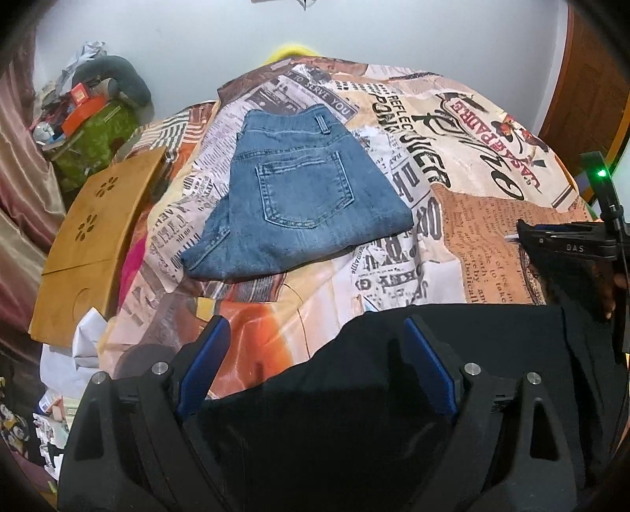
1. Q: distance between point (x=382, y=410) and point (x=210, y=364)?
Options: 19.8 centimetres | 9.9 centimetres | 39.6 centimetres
9.9 centimetres
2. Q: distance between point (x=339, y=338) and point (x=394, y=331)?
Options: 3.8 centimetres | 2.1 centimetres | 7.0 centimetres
3.8 centimetres
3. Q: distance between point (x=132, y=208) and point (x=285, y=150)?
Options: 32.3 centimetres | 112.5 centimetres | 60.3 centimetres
32.3 centimetres
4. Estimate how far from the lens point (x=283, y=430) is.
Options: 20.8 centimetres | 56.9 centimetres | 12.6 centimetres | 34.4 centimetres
12.6 centimetres
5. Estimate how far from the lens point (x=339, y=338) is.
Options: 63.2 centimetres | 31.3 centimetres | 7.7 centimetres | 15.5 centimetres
15.5 centimetres
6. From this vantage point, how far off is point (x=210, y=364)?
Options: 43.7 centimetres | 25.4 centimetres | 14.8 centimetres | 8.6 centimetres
8.6 centimetres
